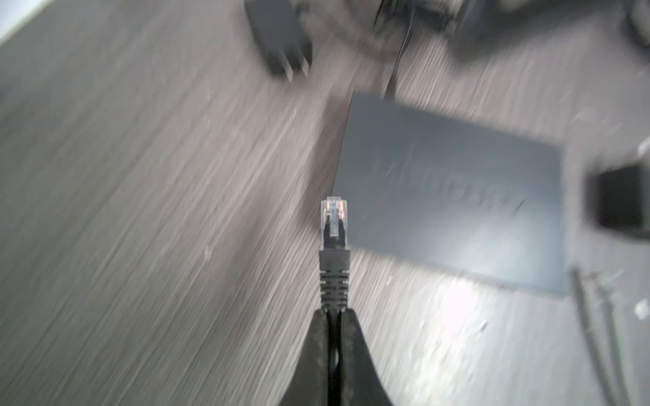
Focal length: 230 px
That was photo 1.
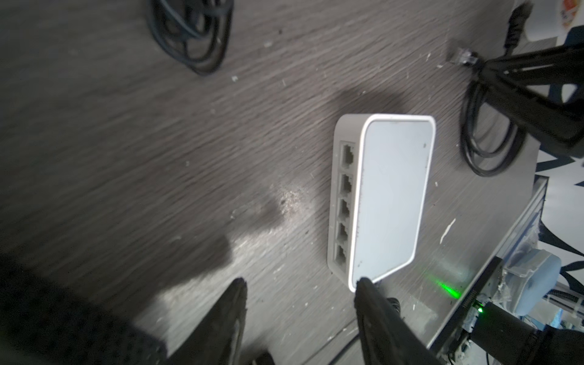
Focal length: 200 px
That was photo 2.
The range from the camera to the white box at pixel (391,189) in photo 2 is 12.5 cm.
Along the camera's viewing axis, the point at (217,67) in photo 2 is 8.3 cm out.
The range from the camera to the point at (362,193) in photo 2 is 11.3 cm.
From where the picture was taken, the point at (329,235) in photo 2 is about 13.6 cm away.
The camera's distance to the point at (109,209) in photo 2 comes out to 7.7 cm.
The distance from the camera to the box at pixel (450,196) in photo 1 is 15.1 cm.
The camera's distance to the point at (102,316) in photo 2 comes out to 8.1 cm.
